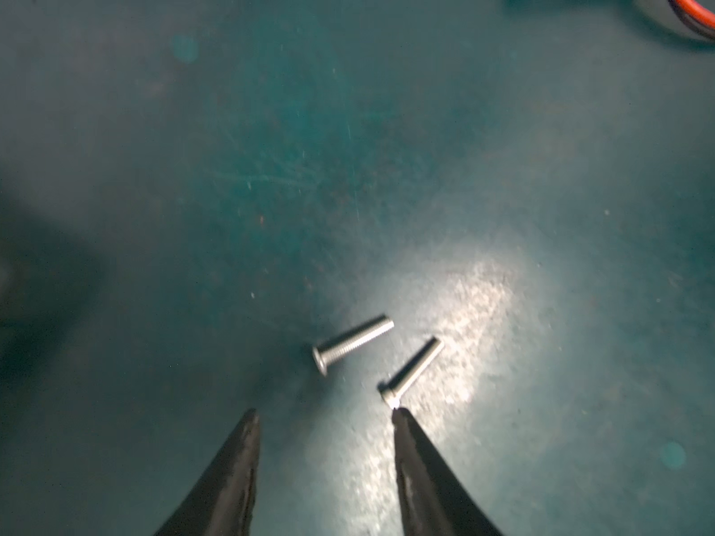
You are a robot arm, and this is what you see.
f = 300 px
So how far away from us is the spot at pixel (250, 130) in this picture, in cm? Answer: 13 centimetres, roughly.
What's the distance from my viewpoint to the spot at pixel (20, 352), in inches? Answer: It's roughly 5 inches from the lens.
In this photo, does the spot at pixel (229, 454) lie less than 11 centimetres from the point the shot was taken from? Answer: yes
